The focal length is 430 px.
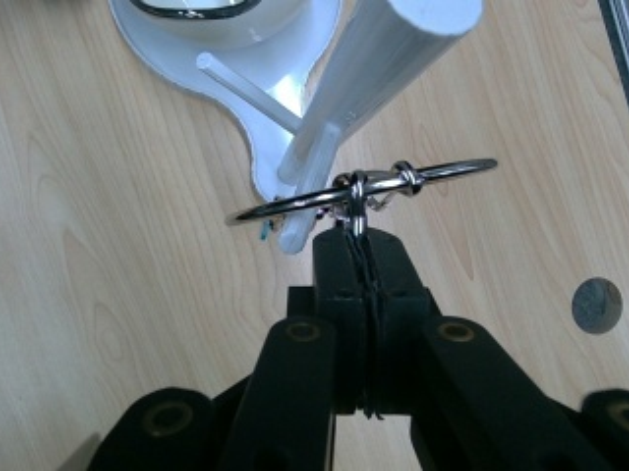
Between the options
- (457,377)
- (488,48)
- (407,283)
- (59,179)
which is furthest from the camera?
(488,48)

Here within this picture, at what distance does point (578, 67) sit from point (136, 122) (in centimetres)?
36.3

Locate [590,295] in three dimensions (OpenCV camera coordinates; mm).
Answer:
(242, 52, 371)

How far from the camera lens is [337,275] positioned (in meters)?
0.088

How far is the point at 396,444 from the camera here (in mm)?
342

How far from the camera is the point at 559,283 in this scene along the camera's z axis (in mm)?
361

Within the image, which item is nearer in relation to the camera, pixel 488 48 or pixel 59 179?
pixel 59 179

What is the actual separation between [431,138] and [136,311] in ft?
0.854

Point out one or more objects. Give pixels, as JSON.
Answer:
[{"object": "silver ring", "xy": [362, 187]}, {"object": "peg", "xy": [309, 185]}]

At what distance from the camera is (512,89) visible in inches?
13.82

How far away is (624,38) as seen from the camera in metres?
1.029

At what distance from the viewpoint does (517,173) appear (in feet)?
1.158

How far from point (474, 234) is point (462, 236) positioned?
0.010 m

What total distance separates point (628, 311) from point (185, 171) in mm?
391

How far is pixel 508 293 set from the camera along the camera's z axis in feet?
1.161

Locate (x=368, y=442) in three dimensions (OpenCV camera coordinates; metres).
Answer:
(0.043, 0.165, 0.339)

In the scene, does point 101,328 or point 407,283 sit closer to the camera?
point 407,283

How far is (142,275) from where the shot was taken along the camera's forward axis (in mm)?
308
